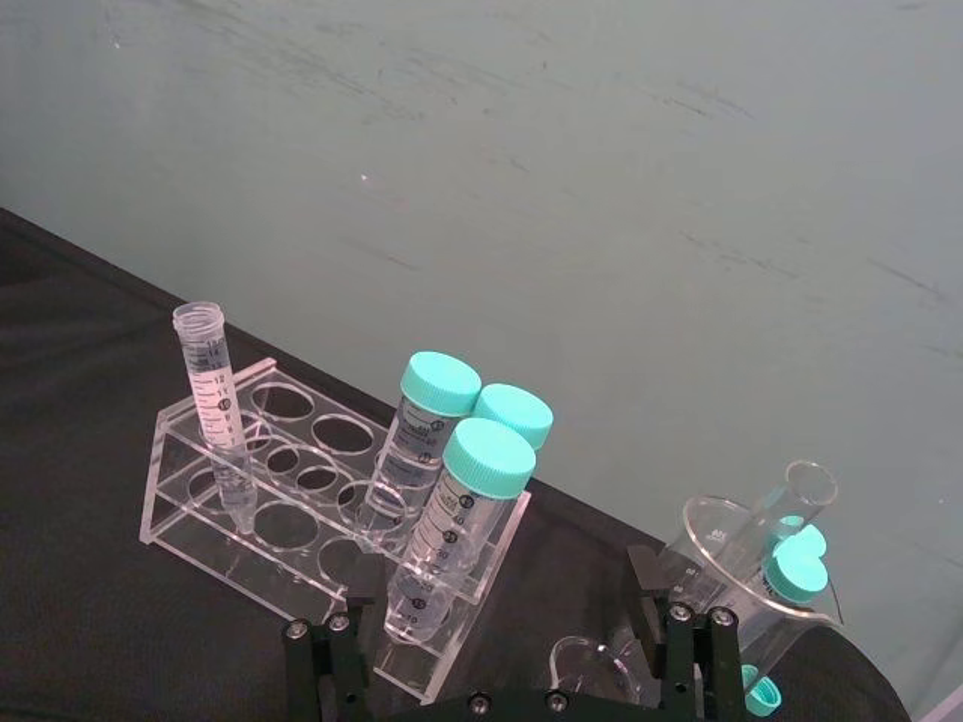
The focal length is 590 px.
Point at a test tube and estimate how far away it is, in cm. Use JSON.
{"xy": [199, 322], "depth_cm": 22.6}
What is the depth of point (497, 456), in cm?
21.7
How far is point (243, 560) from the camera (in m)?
0.302
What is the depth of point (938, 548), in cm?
69.3
